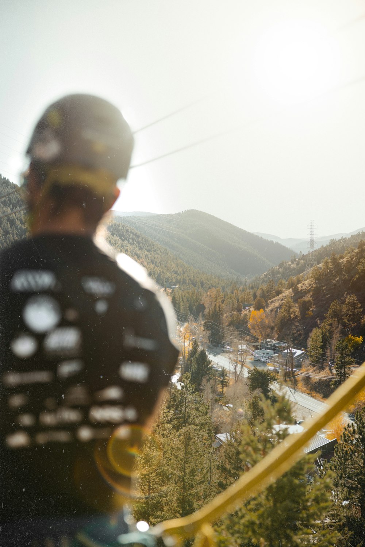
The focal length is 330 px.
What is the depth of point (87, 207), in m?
0.659
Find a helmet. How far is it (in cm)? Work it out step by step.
Pixel: (83, 135)
Edge pixels: (35, 128), (132, 144)
Apparent size = sqrt((132 - 35)**2 + (144 - 128)**2) = 98 px
Physical size ~ 22.0 cm
Depth = focal length * physical size / apparent size = 330 * 22.0 / 98 = 74.1 cm
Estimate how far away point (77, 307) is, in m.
0.577
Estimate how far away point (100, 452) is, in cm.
61.3
